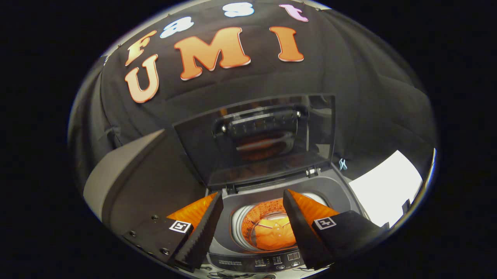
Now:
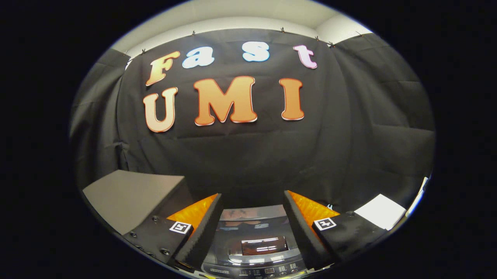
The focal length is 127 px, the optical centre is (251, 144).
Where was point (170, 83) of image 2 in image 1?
[149, 54]
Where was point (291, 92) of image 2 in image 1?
[285, 37]
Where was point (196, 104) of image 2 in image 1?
[179, 61]
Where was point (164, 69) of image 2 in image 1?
[141, 46]
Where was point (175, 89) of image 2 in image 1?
[155, 56]
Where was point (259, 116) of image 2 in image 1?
[253, 59]
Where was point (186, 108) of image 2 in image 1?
[169, 67]
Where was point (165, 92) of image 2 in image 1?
[145, 62]
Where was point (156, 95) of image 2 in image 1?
[136, 69]
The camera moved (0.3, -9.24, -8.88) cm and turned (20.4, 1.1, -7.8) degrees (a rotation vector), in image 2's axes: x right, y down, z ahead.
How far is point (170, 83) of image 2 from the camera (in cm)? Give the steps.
Same point in image 1: (149, 54)
Lens distortion: too large to triangulate
Estimated depth: about 64.7 cm
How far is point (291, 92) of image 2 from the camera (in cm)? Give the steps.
Same point in image 1: (285, 37)
Lens distortion: too large to triangulate
Estimated depth: about 72.8 cm
